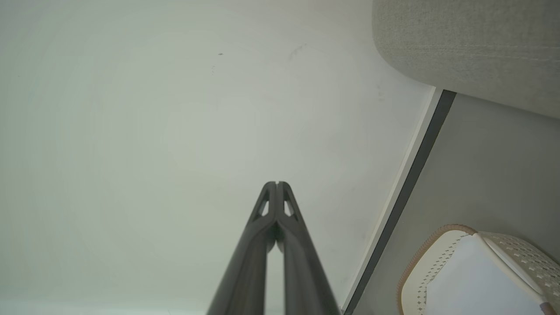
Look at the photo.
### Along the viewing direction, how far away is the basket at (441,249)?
437 mm.

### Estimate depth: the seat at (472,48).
178 mm.

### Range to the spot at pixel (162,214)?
671 mm.

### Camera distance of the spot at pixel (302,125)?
560 mm.

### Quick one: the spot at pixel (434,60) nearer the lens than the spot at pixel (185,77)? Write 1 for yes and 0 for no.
1

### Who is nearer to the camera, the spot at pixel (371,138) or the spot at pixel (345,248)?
The spot at pixel (371,138).

